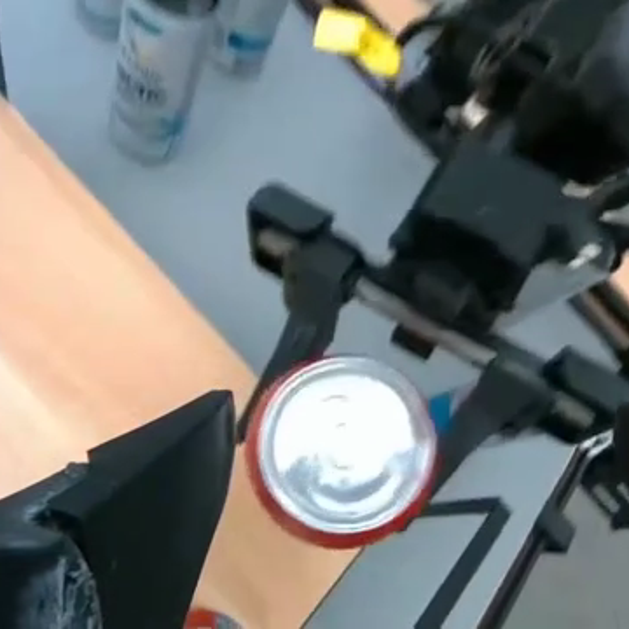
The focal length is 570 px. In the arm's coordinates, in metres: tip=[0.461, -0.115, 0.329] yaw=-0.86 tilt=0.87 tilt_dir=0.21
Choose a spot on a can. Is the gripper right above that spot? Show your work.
Can: at (339, 444)
Where the gripper would land: (276, 467)
Error right in the image ≈ 0.018 m
Error up in the image ≈ 0.007 m
Image right, in the arm's axes = (cos(yaw), sin(yaw)) = (cos(-0.86), sin(-0.86)) = (0.652, -0.758)
Image up, in the arm's axes = (-sin(yaw), cos(yaw)) = (0.758, 0.652)
Move = error right × image right + error up × image up = 0.018 × (0.652, -0.758) + 0.007 × (0.758, 0.652) = (0.017, -0.009) m
Goal = tip + move = (0.461, -0.115) + (0.017, -0.009) = (0.478, -0.124) m
Length of the move = √(0.017² + (-0.009)²) = 0.019 m
Lined up (within 0.02 m)? 0.019 < 0.02, so yes
